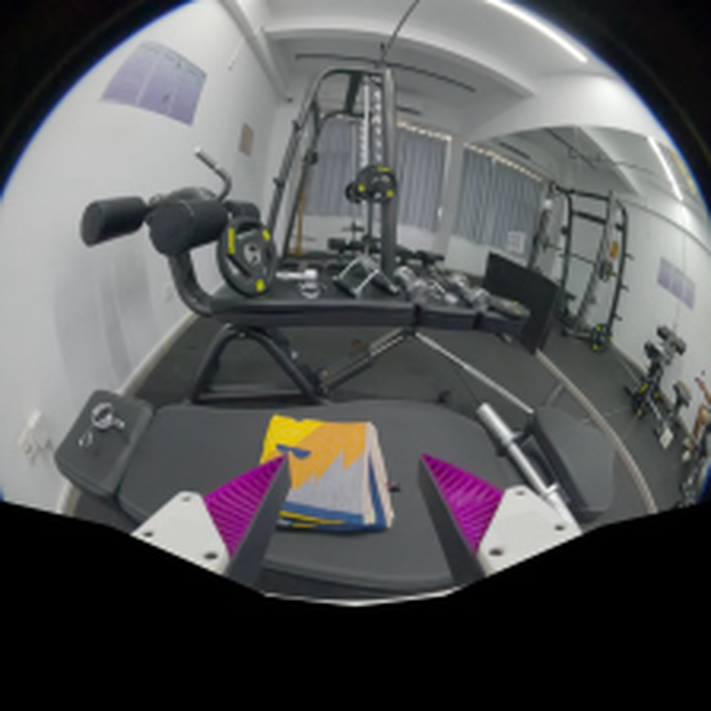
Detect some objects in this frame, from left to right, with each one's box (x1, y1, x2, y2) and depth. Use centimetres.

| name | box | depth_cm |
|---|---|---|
| black weight bench | [54, 390, 587, 600] | 34.8 |
| black weight plate | [216, 219, 276, 295] | 76.4 |
| folded colorful towel | [260, 416, 394, 530] | 38.4 |
| gray curtain | [305, 117, 359, 216] | 374.0 |
| black weight plate | [356, 165, 397, 203] | 177.8 |
| gray curtain | [397, 130, 448, 232] | 372.5 |
| gray curtain | [454, 149, 546, 248] | 413.2 |
| silver metal bar | [476, 406, 578, 524] | 38.6 |

